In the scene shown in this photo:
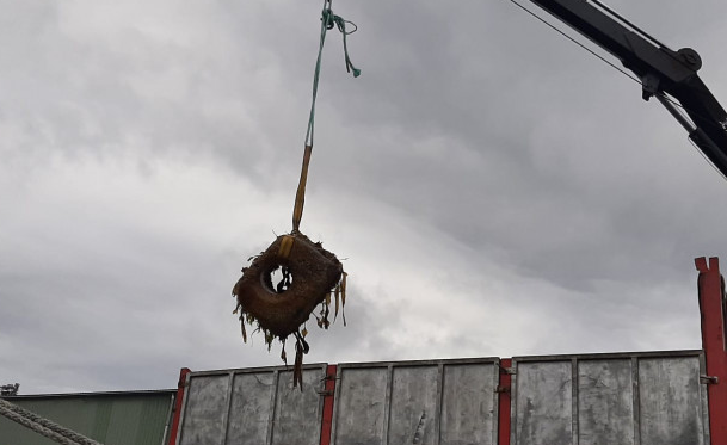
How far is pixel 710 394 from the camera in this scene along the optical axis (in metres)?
9.67

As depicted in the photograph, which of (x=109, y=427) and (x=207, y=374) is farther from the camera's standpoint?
(x=109, y=427)

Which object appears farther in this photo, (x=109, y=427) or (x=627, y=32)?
(x=109, y=427)

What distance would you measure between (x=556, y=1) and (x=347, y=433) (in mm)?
6869

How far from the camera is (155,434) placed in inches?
715

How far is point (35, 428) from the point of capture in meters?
4.63

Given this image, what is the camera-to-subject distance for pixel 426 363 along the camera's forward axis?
37.4 feet

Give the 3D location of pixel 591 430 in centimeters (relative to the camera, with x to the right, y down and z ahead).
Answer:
(292, 266, 1021)

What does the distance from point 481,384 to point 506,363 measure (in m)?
0.46

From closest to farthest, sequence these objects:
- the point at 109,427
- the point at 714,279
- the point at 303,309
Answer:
the point at 303,309, the point at 714,279, the point at 109,427

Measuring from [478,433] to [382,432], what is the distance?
1.39m

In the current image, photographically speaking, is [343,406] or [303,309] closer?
[303,309]

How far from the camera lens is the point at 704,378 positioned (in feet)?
31.8

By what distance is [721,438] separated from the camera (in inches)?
373

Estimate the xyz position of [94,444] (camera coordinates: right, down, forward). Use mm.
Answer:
(-1458, 1205, 4269)

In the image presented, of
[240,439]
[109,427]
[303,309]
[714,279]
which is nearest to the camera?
[303,309]

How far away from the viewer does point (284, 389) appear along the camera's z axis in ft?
40.4

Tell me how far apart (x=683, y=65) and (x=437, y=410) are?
5.97 m

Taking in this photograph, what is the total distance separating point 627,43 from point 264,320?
7.40 m

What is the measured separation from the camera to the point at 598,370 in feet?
34.0

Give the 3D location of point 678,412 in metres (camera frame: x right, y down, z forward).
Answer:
(3.88, 2.34, 9.84)

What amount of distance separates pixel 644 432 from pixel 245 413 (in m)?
5.94

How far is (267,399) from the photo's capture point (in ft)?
40.5
